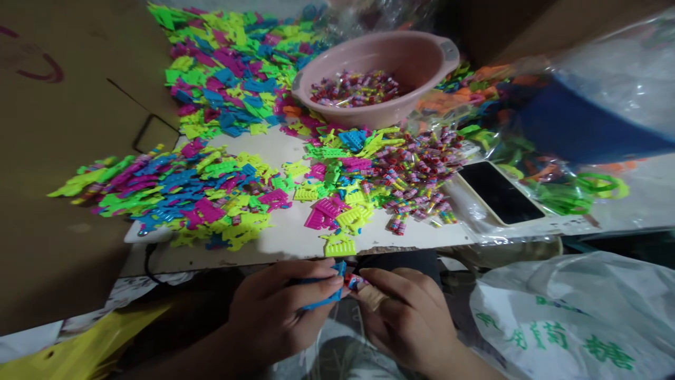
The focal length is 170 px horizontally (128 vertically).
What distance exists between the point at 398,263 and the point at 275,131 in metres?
0.571

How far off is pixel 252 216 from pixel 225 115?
1.329 feet

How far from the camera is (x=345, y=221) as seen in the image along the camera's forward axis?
32.9 cm

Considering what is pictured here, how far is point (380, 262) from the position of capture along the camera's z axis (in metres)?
0.394

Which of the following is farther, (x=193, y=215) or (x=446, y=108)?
(x=446, y=108)

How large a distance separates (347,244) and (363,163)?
0.217 m

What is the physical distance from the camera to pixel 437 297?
0.127 metres

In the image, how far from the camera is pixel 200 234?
0.305 m

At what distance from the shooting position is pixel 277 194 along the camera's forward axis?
1.177 feet

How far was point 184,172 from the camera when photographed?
0.297m

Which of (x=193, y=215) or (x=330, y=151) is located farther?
(x=330, y=151)

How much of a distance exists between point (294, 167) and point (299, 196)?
10.7cm

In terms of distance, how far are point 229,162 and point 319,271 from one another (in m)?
0.322

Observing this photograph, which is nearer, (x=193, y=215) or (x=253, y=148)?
(x=193, y=215)

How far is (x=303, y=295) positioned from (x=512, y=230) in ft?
1.283

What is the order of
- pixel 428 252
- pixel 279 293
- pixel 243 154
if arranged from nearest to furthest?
pixel 279 293 → pixel 428 252 → pixel 243 154

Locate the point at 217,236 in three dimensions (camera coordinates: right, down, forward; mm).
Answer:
(-226, 119, 328)

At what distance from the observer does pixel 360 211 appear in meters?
0.336

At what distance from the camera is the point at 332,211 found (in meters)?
0.333

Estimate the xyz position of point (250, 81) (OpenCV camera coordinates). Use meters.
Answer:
(-0.256, -0.457, 0.520)

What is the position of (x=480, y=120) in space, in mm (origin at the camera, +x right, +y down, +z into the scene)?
(352, -220, 393)

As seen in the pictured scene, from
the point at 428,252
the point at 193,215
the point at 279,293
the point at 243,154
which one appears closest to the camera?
the point at 279,293

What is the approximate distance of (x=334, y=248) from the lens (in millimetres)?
305
